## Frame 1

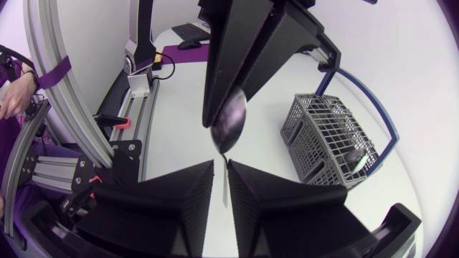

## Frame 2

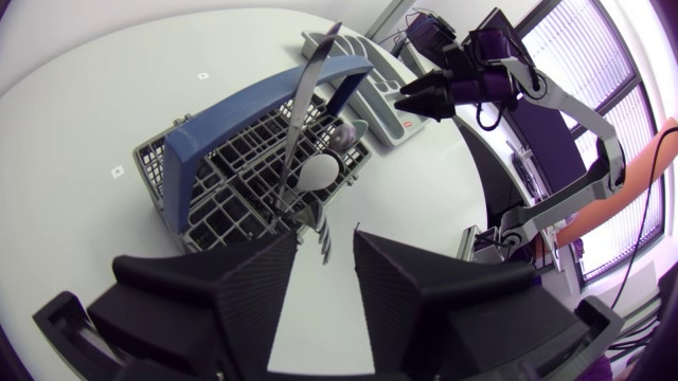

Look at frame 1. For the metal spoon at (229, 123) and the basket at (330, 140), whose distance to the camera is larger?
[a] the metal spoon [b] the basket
[b]
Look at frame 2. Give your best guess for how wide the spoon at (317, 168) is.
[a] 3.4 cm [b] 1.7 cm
[a]
